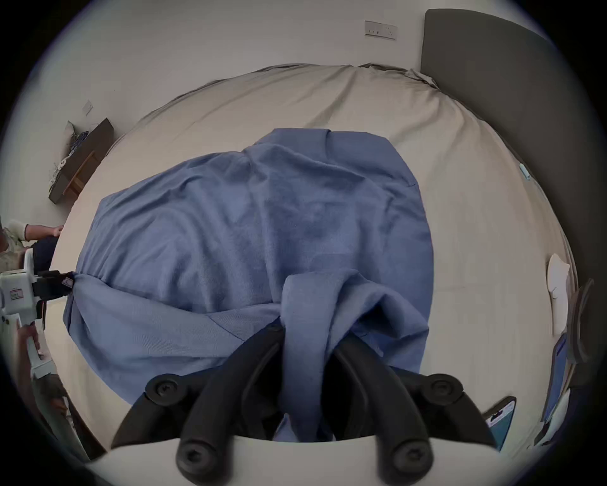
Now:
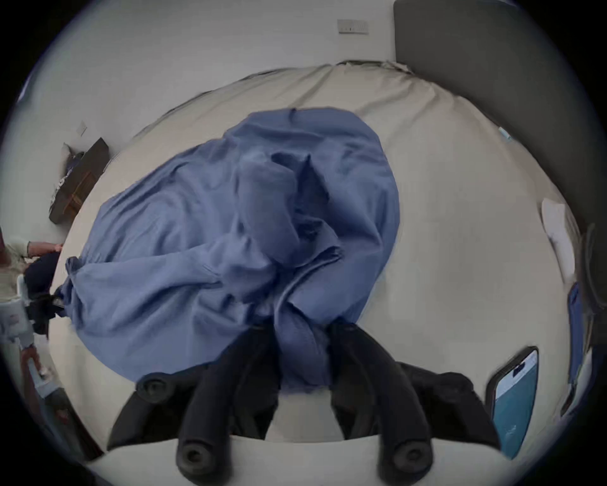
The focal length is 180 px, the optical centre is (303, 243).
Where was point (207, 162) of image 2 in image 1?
[224, 181]
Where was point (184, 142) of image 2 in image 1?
[195, 142]
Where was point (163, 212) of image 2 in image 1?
[173, 236]
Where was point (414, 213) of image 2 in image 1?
[442, 279]
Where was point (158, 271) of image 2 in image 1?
[179, 315]
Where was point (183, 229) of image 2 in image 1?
[201, 270]
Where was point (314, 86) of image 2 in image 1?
[340, 94]
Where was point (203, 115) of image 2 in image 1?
[217, 109]
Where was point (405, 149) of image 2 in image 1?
[440, 198]
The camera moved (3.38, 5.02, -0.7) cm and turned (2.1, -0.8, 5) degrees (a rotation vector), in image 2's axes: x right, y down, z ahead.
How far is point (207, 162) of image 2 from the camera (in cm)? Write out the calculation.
In image 1: (224, 181)
Lens distortion: too large to triangulate
Depth by eye ≈ 19.3 cm
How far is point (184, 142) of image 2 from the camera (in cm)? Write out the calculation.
In image 1: (195, 142)
Lens distortion: too large to triangulate
Depth by eye ≈ 30.7 cm
